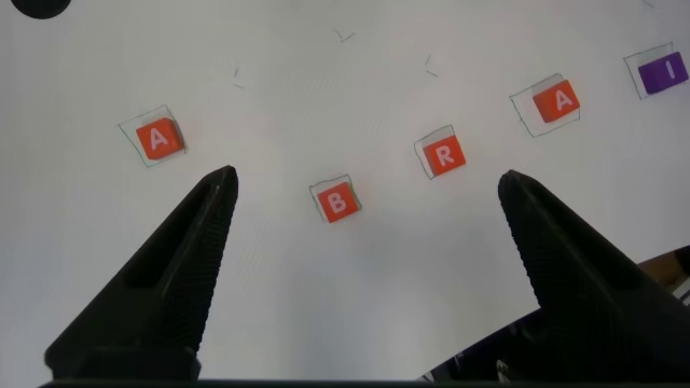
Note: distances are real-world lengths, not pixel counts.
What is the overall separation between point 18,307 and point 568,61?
1.916 ft

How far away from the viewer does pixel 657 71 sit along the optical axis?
1.098 ft

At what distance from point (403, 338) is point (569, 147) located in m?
0.251

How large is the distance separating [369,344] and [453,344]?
0.274ft

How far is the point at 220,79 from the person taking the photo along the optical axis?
0.329 m

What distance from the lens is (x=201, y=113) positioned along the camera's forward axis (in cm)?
33.0

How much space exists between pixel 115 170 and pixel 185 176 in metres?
0.067

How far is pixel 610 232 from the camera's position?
34.7cm

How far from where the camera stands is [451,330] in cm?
34.2

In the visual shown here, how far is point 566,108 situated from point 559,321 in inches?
12.09

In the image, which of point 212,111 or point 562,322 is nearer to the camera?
point 562,322

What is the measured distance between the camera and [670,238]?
348 millimetres

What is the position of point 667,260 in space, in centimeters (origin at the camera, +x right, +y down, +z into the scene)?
(34.5, 7.1, 36.1)

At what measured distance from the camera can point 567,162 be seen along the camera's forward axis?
0.344 meters

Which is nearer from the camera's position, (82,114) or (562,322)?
(562,322)

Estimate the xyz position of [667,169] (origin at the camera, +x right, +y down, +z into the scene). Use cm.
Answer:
(33.2, -2.3, 34.7)

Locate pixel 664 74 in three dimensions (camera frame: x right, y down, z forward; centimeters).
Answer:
(31.5, -11.4, 33.4)

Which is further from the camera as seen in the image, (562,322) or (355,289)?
(355,289)

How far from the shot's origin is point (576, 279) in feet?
0.271

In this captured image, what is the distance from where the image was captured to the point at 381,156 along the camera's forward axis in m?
0.337

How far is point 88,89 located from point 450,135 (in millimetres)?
347
